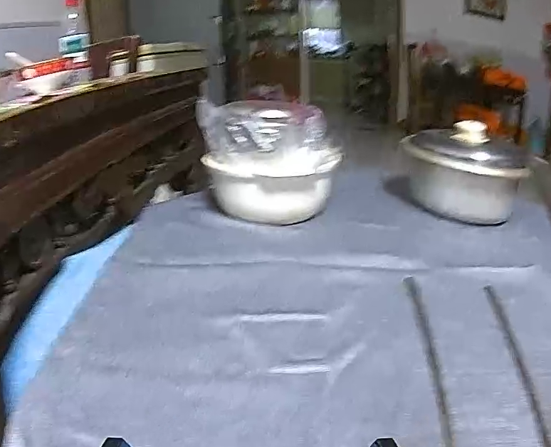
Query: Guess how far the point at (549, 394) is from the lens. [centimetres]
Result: 29.6cm
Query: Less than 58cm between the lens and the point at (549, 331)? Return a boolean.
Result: True
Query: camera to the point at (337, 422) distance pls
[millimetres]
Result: 276mm
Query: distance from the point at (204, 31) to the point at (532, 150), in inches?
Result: 150.2in
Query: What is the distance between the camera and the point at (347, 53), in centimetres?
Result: 469.1cm
